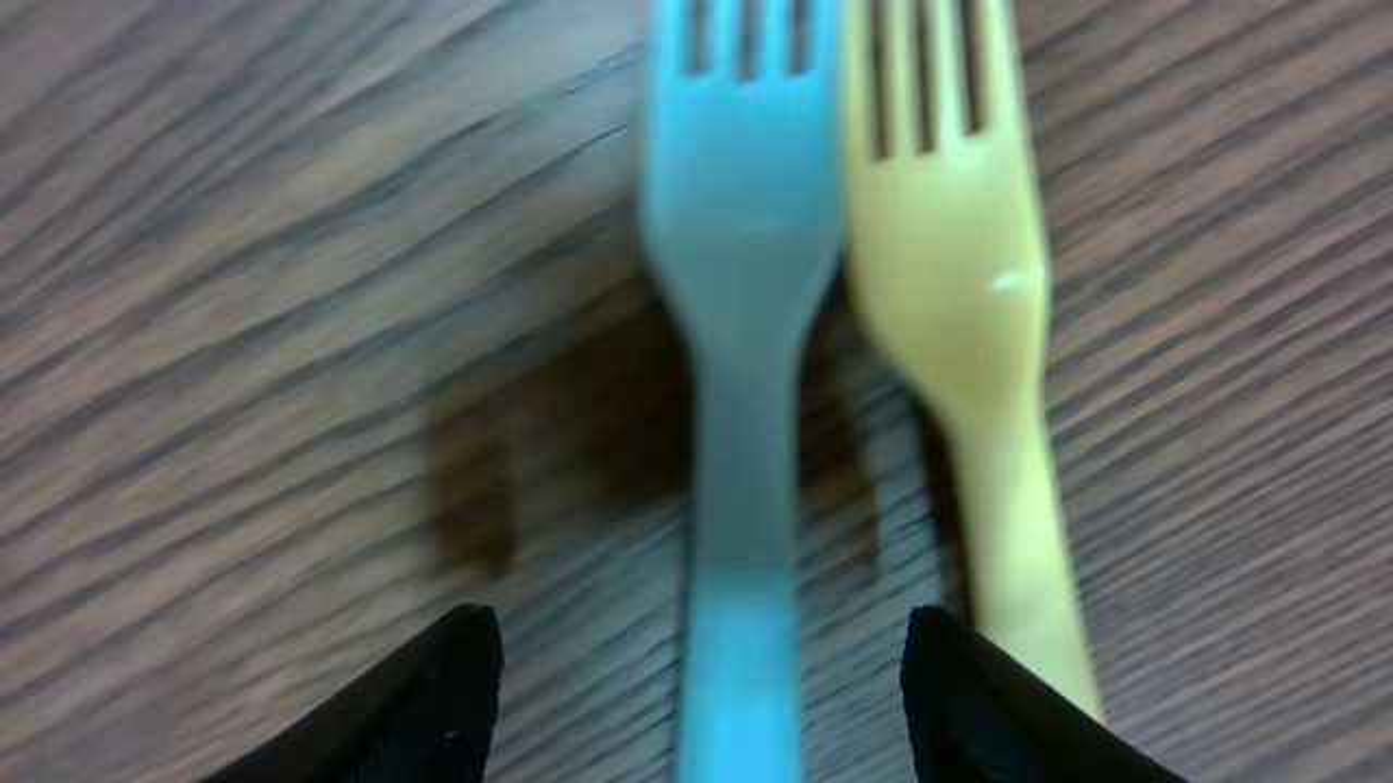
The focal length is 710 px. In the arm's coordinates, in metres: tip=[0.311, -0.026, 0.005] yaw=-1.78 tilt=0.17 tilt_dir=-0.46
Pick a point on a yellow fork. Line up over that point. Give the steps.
Yellow fork: pixel (950, 249)
Going straight down, the gripper lands at: (685, 595)
Offset right in the image ≈ 0.034 m
Offset up in the image ≈ 0.052 m
Image right, in the arm's axes = (cos(yaw), sin(yaw)) = (cos(-1.78), sin(-1.78)) = (-0.208, -0.978)
Image up, in the arm's axes = (-sin(yaw), cos(yaw)) = (0.978, -0.208)
Move = offset right * image right + offset up * image up = 0.034 * (-0.208, -0.978) + 0.052 * (0.978, -0.208) = (0.044, -0.044) m
Goal = tip + move = (0.311, -0.026) + (0.044, -0.044) = (0.355, -0.070) m
Distance to move = sqrt(0.044^2 + (-0.044)^2) = 0.062 m
Lined up before moving (within 0.02 m)? 0.062 >= 0.02, so no
